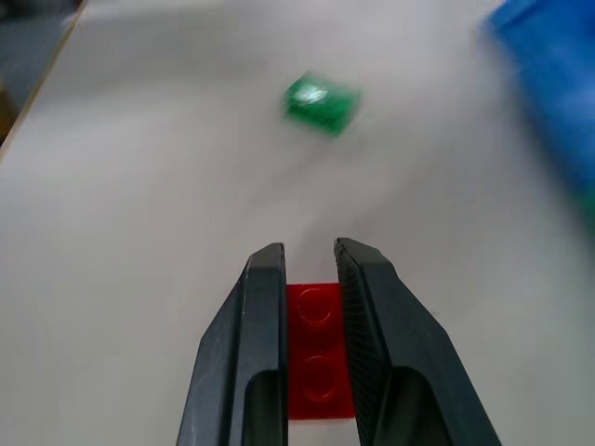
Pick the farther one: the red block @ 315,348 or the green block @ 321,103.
the green block
